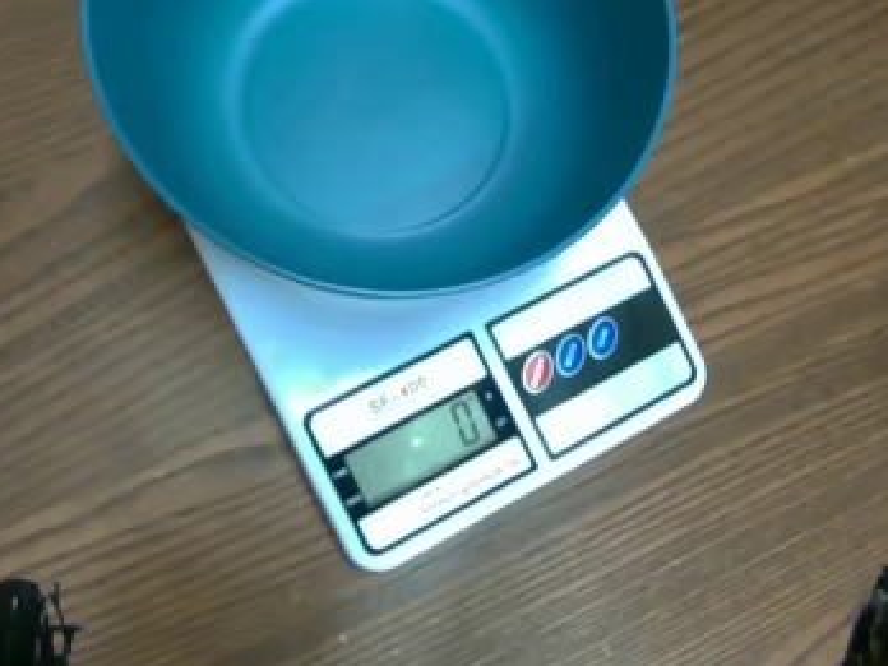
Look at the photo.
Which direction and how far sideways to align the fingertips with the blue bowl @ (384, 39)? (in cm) Estimate: 2.8 centimetres left.
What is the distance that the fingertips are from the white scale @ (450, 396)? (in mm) Distance is 203 millimetres.
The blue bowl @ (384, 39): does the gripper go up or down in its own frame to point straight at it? It's up.
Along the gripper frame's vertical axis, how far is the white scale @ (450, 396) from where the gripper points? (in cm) Move 7.8 centimetres down.
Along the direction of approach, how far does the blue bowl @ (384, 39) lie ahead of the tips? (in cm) Roughly 24.3 centimetres ahead of the tips.
